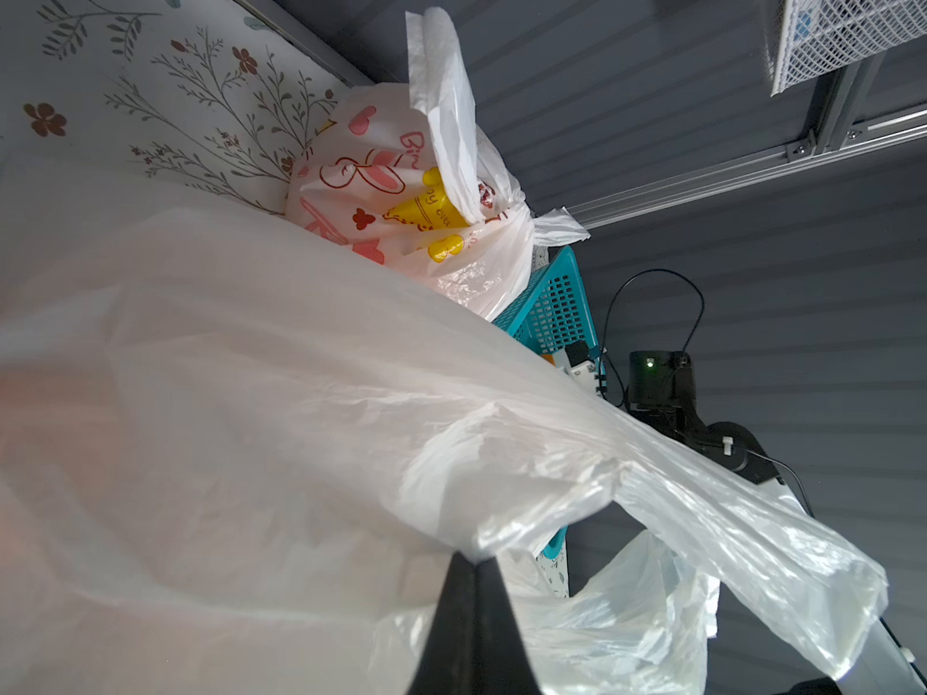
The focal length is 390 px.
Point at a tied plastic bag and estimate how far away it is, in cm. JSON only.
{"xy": [403, 186], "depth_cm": 30.2}
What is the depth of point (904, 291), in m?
0.544
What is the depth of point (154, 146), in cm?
25.5
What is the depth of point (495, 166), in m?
0.303
